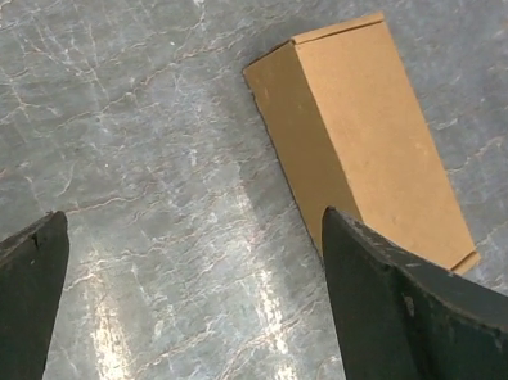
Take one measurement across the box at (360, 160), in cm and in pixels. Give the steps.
True size ≈ 10.3 cm
Edge pixels: (292, 189), (429, 133)
Size in pixels = √((429 - 292)² + (189 - 133)²) = 148 px
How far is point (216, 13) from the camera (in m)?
0.342
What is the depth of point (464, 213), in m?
0.430
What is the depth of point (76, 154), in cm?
27.6
